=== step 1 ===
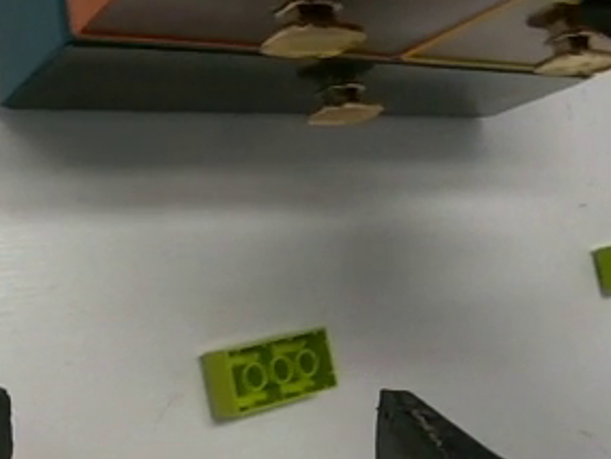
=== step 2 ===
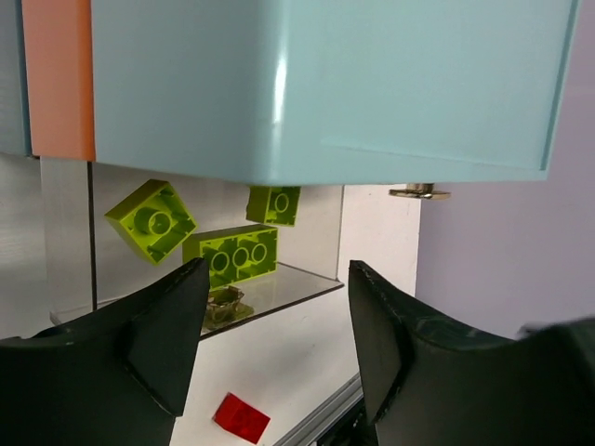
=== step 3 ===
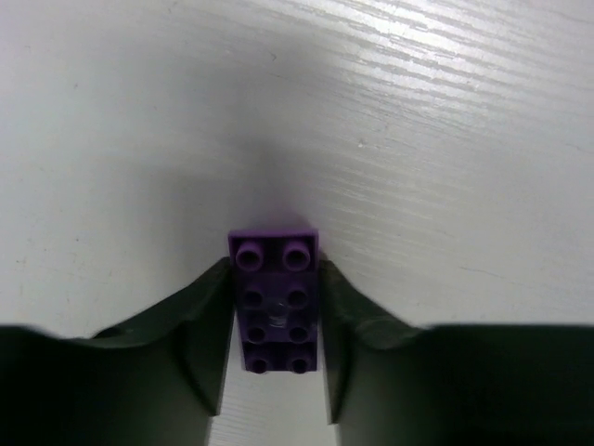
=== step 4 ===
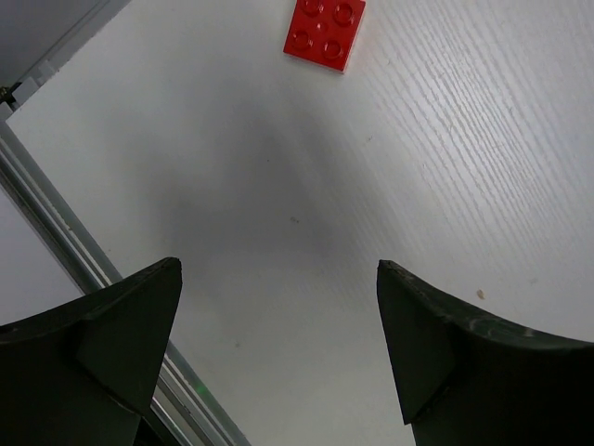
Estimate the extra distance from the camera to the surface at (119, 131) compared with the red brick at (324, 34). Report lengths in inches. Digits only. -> 2.0
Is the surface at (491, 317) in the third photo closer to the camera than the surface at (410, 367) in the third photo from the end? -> No.
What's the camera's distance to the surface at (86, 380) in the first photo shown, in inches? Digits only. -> 14.3
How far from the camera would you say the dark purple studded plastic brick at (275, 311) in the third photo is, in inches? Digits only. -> 5.4
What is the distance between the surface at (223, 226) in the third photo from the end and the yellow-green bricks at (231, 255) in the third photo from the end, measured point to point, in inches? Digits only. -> 5.1
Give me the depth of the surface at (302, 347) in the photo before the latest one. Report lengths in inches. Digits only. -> 5.6
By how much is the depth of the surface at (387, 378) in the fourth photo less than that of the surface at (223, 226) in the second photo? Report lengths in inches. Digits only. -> 4.3
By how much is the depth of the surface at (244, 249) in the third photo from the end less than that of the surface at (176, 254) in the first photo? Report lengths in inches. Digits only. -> 6.6
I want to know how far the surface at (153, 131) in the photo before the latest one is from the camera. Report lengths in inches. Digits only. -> 5.1
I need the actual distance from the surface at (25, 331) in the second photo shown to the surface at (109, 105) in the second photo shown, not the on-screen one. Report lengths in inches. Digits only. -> 8.6
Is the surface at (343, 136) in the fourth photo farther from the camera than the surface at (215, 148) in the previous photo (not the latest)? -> Yes.
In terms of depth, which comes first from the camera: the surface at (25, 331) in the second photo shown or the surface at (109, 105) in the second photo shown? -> surface at (109, 105) in the second photo shown
